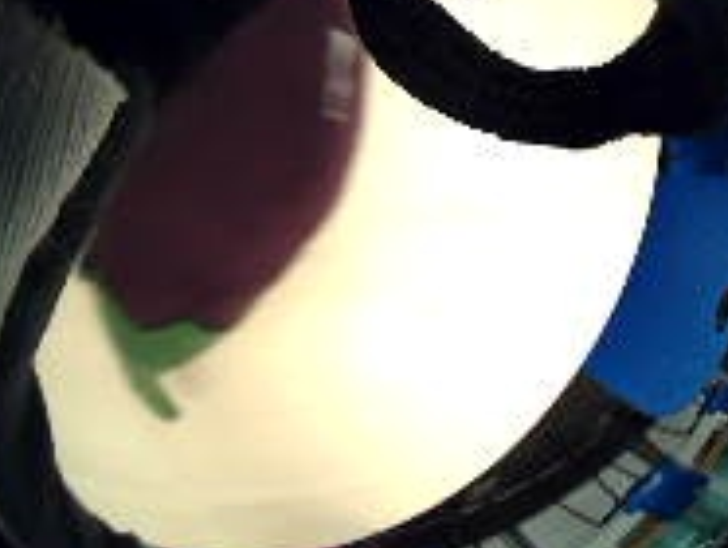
From this vantage point, how far off is point <401, 326>? Measure in centimeters. Return JSON. -> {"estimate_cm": 16.4}
At what distance from the camera does point <573, 279> appear? Measure in centimeters. Return JSON. -> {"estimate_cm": 19.5}
Tell me how far into the scene point <295, 436> sits, measured from the camera. Measure in centimeters. Return JSON. -> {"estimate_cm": 17.5}
Where along the depth axis is point <538, 326>, counting from the camera? Measure in centimeters. Return JSON. -> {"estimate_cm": 19.9}
34 centimeters: is point <193, 412> farther than that from the camera? Return JSON. -> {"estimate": false}
